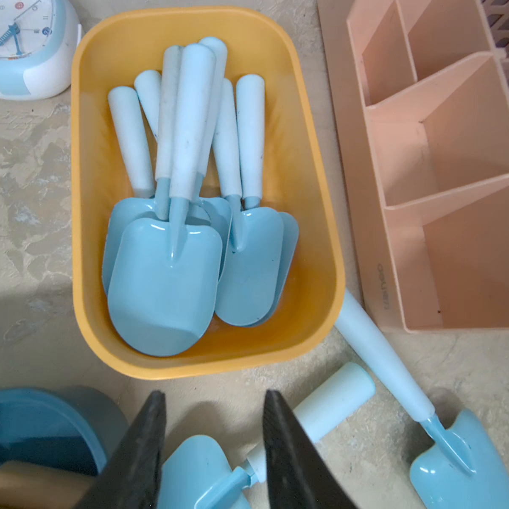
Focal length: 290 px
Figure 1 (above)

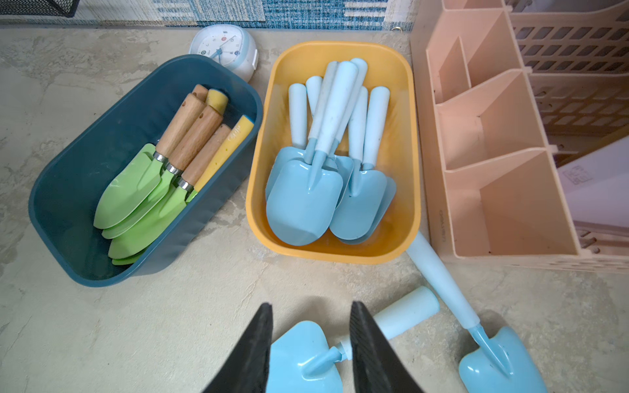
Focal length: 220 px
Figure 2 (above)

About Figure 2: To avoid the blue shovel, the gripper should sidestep left.
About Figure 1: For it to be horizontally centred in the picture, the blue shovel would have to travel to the right.
